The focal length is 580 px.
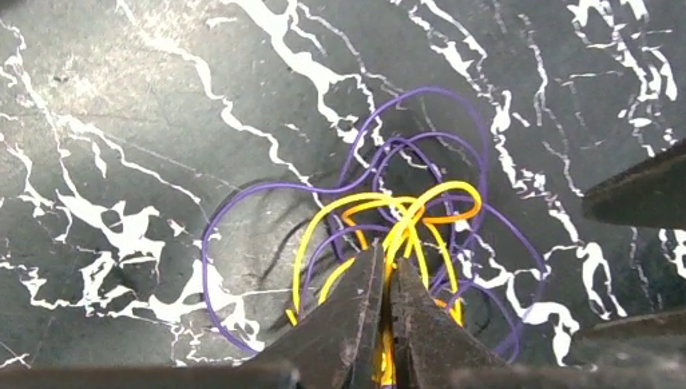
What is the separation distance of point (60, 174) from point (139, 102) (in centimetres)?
3.7

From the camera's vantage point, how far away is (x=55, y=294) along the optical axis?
0.701ft

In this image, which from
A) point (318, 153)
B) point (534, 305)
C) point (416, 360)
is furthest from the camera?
point (534, 305)

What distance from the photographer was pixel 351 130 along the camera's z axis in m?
0.254

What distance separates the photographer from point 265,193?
241mm

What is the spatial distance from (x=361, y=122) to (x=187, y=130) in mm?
73

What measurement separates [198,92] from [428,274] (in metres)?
0.131

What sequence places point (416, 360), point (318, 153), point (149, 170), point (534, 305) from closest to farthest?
point (416, 360), point (149, 170), point (318, 153), point (534, 305)

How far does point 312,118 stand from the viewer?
9.74 inches

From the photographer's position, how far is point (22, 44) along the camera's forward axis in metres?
0.207

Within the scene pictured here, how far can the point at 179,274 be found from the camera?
23.0 centimetres

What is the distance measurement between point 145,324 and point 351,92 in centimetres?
12.5

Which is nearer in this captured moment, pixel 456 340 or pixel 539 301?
pixel 456 340

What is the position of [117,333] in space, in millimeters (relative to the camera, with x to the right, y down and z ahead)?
(-84, 52, 222)

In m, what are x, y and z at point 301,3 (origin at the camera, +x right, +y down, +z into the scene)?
(-0.017, -0.080, 0.243)

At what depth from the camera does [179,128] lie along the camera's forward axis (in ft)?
0.746

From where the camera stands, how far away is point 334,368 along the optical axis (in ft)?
0.251

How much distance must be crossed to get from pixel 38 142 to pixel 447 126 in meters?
0.168

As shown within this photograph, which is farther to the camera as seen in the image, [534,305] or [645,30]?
[645,30]

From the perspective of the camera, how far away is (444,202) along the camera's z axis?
27.4 centimetres

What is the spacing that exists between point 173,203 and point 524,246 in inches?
6.86

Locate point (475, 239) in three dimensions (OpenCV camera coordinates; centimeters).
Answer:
(6.6, 2.3, 28.2)

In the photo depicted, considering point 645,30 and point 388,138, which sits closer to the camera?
point 388,138
